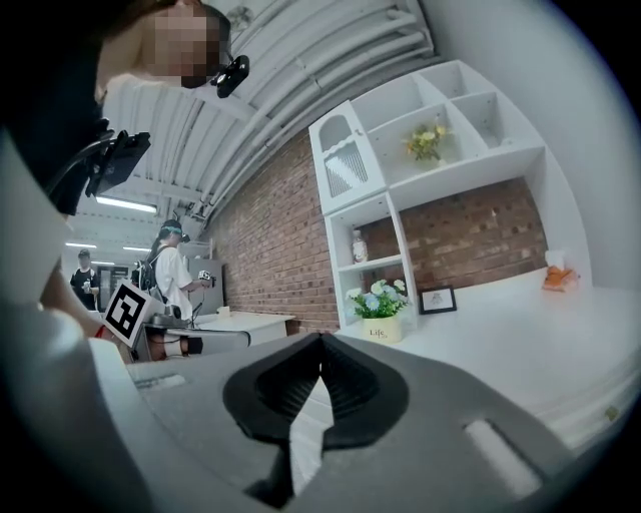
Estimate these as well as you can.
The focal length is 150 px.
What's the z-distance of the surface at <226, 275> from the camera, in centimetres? It's roughly 206.8cm from the lens.
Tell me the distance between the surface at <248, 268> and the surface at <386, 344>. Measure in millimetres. Approximately 1654mm.
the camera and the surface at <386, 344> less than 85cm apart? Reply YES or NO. YES
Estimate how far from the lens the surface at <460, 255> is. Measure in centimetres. It's 57.8cm away.
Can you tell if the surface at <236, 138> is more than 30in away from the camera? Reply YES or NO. YES
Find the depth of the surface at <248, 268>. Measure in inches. About 65.4in.
